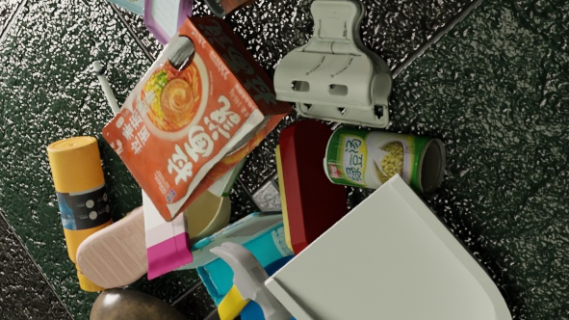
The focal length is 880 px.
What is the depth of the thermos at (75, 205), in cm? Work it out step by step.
Opposite edges: (70, 137), (101, 290)
Real size across the view ≈ 24.1 cm
Apparent size = sqrt((101 - 70)^2 + (290 - 137)^2) = 156 px
Depth = focal length * real size / apparent size = 880 * 24.1 / 156 = 135.9 cm
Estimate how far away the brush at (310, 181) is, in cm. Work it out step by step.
Opposite edges: (300, 120), (318, 237)
Real size across the view ≈ 13.9 cm
Apparent size = sqrt((318 - 300)^2 + (237 - 120)^2) = 118 px
Depth = focal length * real size / apparent size = 880 * 13.9 / 118 = 103.7 cm
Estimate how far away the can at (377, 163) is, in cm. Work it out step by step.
Opposite edges: (324, 154), (445, 168)
Real size across the view ≈ 13.7 cm
Apparent size = sqrt((445 - 324)^2 + (168 - 154)^2) = 122 px
Depth = focal length * real size / apparent size = 880 * 13.7 / 122 = 98.8 cm
